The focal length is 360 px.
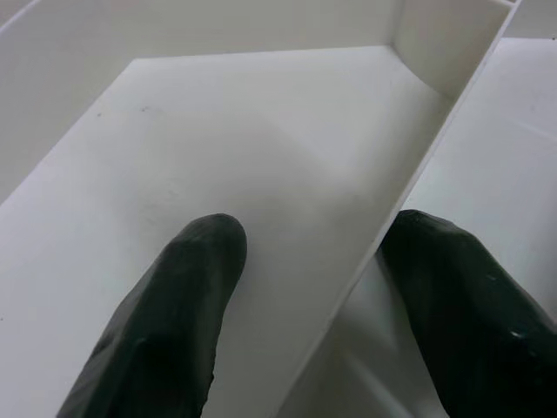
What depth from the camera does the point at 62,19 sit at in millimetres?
148

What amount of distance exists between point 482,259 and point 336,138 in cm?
7.5

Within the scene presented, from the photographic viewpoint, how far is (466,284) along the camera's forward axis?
64mm

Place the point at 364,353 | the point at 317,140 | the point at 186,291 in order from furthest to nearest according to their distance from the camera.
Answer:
the point at 317,140
the point at 364,353
the point at 186,291

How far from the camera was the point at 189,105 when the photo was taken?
0.157 m

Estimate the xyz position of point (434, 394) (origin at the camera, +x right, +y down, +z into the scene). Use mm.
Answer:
(34, 44, 82)

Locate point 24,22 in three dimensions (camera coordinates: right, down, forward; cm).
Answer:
(-10.5, -7.3, 14.3)

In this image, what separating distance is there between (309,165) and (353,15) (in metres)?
0.061

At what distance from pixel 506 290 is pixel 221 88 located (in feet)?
0.440

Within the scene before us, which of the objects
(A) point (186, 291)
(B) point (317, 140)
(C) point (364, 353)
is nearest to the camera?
(A) point (186, 291)

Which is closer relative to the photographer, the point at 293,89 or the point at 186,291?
the point at 186,291

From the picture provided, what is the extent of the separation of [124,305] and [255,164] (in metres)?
0.078

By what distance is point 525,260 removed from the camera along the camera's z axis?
9.7 cm

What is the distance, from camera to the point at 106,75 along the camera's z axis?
0.169 metres

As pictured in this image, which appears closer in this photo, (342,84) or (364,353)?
(364,353)

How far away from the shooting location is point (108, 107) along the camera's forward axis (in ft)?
0.547

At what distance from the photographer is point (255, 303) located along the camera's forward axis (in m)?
0.100

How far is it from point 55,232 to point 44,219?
0.41 inches

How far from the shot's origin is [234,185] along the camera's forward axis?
0.128m

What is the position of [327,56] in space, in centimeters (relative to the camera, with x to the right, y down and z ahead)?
(1.8, -6.4, 15.2)

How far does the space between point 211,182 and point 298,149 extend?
3.4 centimetres

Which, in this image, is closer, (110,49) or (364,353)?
(364,353)

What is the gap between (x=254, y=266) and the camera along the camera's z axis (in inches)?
4.25
